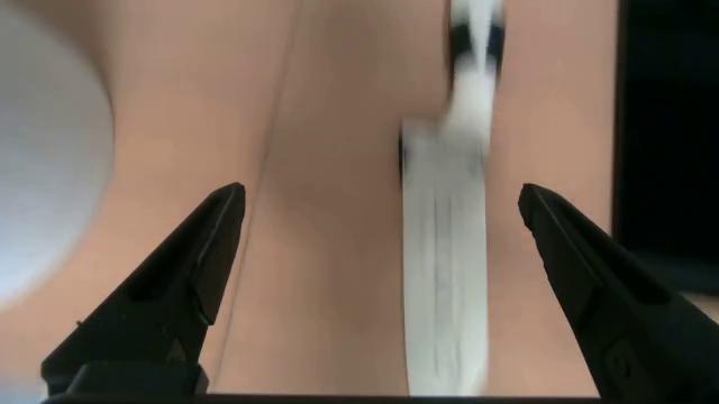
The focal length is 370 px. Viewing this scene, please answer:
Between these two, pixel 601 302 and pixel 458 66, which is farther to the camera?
pixel 458 66

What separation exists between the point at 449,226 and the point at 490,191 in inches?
1.37

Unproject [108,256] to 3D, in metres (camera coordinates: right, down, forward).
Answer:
(-0.140, 0.030, 0.203)

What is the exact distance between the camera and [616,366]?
0.260 feet

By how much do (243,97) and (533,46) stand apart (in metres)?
0.191

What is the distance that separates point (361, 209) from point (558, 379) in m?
0.138

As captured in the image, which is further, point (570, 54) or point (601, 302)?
point (570, 54)

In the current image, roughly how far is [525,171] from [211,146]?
0.617ft

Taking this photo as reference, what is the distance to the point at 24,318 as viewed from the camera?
19.6 centimetres

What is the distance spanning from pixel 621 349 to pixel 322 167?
16.7 centimetres

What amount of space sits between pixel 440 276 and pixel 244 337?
0.110 m

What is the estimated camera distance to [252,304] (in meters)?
0.198

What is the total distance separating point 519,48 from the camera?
0.236 m

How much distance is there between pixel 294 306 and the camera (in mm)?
198

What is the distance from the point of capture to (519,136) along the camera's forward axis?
0.722 feet

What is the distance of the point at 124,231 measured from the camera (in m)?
0.206

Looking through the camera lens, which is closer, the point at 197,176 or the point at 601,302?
the point at 601,302

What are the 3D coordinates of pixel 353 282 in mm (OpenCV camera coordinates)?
(-2, 43, 201)

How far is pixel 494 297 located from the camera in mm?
197

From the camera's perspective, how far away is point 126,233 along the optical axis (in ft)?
0.676

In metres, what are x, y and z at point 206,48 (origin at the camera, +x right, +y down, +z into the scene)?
(-0.098, -0.101, 0.235)
